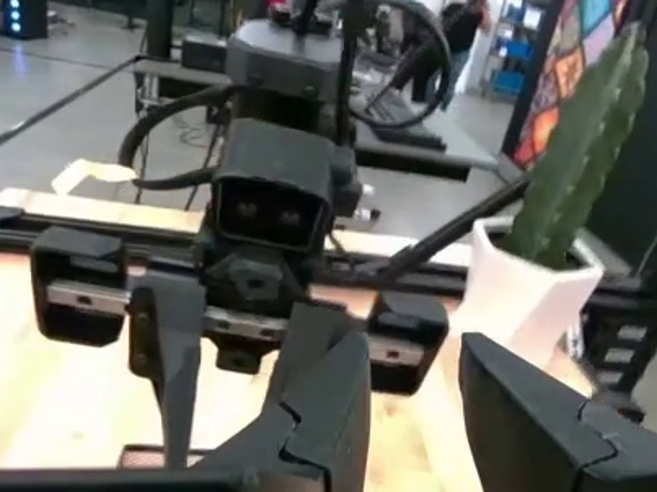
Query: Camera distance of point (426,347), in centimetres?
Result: 24.6 centimetres.
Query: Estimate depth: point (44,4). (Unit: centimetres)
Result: 549.9 centimetres.
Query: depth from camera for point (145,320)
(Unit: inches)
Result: 8.6 inches.
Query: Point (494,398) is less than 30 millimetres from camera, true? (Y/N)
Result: N.
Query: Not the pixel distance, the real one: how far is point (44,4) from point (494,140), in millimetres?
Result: 4680 millimetres.
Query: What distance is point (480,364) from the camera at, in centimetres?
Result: 8.8 centimetres.
